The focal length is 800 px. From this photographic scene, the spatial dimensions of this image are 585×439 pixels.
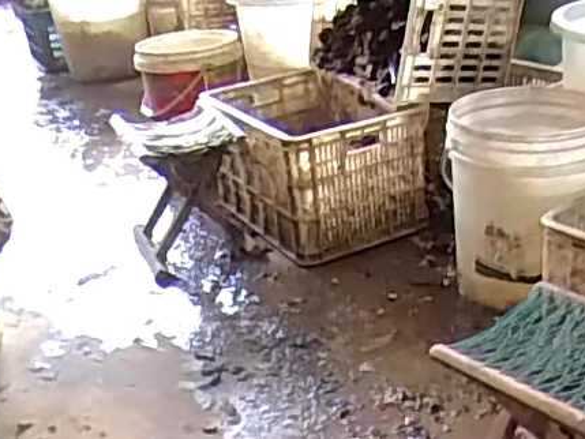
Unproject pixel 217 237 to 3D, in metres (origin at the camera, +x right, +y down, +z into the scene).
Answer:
(-0.195, 0.048, 2.085)

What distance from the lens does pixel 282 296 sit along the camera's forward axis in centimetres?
178.3

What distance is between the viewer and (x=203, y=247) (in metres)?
2.07

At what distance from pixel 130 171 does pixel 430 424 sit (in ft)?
5.58

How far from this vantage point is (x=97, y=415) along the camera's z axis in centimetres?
142.6

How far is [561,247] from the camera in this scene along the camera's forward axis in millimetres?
1222

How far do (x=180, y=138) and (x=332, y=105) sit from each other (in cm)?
51.8

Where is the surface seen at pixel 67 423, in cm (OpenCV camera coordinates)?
(-39.3, 35.7, 141.5)

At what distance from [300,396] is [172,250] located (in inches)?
29.40

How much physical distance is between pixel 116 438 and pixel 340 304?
0.55 metres

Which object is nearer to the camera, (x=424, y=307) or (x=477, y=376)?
(x=477, y=376)

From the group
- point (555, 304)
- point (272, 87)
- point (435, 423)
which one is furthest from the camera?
point (272, 87)

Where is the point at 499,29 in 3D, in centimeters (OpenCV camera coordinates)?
(47.5, -43.6, 181.0)

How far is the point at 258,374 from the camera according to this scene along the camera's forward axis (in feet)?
4.90

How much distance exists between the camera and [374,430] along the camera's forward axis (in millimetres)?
1303

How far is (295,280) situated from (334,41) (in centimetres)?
71.1

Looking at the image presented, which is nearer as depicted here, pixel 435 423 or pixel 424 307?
pixel 435 423

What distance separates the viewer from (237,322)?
1.69 metres

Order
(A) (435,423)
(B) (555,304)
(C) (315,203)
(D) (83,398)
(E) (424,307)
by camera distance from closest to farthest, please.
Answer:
(B) (555,304) → (A) (435,423) → (D) (83,398) → (E) (424,307) → (C) (315,203)

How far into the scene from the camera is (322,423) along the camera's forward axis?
133.5cm

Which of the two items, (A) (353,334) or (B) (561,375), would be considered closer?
(B) (561,375)

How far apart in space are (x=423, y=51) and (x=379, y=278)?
0.52 m

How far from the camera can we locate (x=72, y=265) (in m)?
2.04
